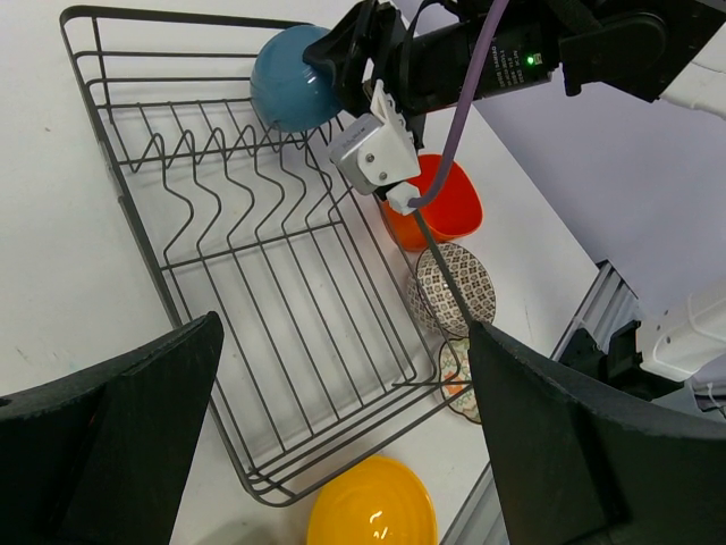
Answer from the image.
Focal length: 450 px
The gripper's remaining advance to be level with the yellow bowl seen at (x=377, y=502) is 16 millimeters.
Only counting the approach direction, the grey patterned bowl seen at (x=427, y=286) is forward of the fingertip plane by 238 millimeters.
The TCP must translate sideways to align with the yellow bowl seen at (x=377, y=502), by 20 millimeters to the right.
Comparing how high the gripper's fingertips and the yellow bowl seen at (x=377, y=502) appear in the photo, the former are higher.
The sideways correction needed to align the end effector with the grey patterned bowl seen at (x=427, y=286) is 79 millimeters to the right.
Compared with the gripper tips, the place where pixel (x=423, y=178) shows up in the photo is higher.
